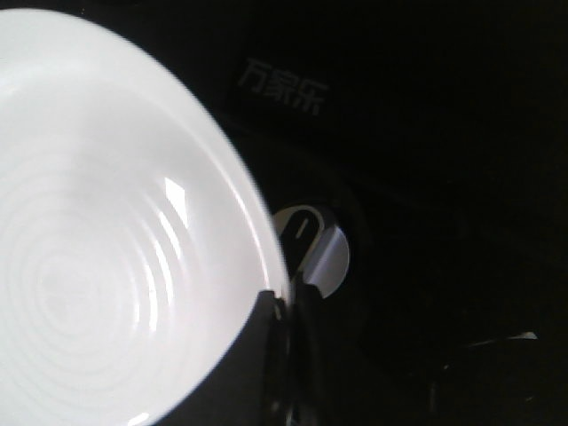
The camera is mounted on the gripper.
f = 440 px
### What is the depth value of the spot at (429,354) (millimeters)? No need to be exact. Reply in plain English.
The spot at (429,354) lies at roughly 185 mm from the camera.

### What's the range from the camera to the spot at (469,28) (millimeters)? No need to be exact. Reply in plain English.
The scene depth at the spot at (469,28) is 186 mm.

### Judging from the image, how far is the spot at (429,354) from the spot at (236,93) (millimeters)? No need to be exact. Reply in plain English.
The actual distance between the spot at (429,354) and the spot at (236,93) is close to 149 mm.

### Compute the norm of the vector from the spot at (82,68) to the spot at (119,370). I need it in millimeters. No need to be exact. Reply in plain English.
The actual distance between the spot at (82,68) and the spot at (119,370) is close to 94 mm.

### How far is the spot at (80,60) from where the picture was taken (millimeters)? No need to be exact. Reply in plain English.
From the viewpoint of this photo, the spot at (80,60) is 123 mm away.

### In three-dimensional space, how far apart are the spot at (80,60) and the spot at (152,272) (millimeters)? No need to be exact. Reply in plain English.
Measured point to point, the spot at (80,60) and the spot at (152,272) are 65 mm apart.

### Hey, which is nearer the camera, the spot at (152,272) or the spot at (236,93)? Reply in plain English.
For the spot at (152,272) versus the spot at (236,93), closer to the camera is the spot at (152,272).

### Camera-to-spot at (119,370) range (millimeters)? No need to be exact. Reply in plain English.
The camera sees the spot at (119,370) at a depth of 143 mm.

